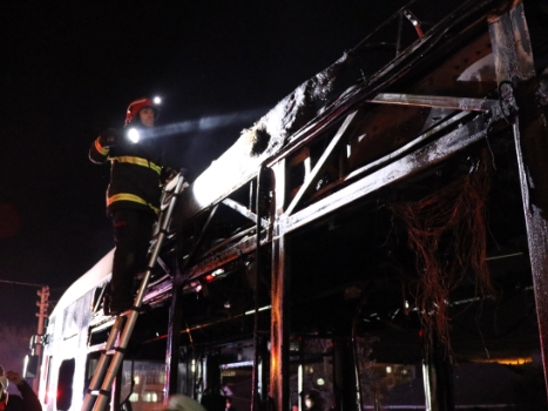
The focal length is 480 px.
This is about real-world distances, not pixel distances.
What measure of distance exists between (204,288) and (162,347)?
25.5 ft

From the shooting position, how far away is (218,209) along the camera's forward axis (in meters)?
6.66

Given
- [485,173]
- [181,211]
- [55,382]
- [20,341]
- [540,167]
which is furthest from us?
[20,341]

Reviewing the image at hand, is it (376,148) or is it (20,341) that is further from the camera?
(20,341)

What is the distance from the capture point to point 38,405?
5134 mm

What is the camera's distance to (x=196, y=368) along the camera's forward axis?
1318 centimetres

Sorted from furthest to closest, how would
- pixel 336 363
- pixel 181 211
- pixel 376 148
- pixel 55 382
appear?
pixel 55 382 → pixel 336 363 → pixel 181 211 → pixel 376 148

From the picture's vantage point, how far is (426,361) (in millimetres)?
8022

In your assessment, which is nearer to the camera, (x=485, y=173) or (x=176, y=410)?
(x=176, y=410)

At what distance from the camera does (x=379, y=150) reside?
4189 mm

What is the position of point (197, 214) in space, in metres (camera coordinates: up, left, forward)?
(-0.12, 1.01, 6.32)

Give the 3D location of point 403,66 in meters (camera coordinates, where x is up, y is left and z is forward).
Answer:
(1.03, -0.96, 3.59)

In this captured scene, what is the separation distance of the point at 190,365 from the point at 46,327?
5.48 metres

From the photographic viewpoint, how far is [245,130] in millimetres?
5665

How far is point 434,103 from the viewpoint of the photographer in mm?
3250

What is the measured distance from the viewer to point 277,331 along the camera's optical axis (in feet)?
13.8

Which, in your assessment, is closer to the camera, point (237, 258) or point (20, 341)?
point (237, 258)

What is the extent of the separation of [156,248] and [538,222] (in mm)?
4740

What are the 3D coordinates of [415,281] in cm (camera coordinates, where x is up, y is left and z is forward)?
(-105, -197, 672)

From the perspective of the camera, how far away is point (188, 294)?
8214 millimetres

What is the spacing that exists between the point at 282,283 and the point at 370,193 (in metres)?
1.23

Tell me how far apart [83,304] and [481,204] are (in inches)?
368

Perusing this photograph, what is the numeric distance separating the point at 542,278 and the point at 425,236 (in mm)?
2038
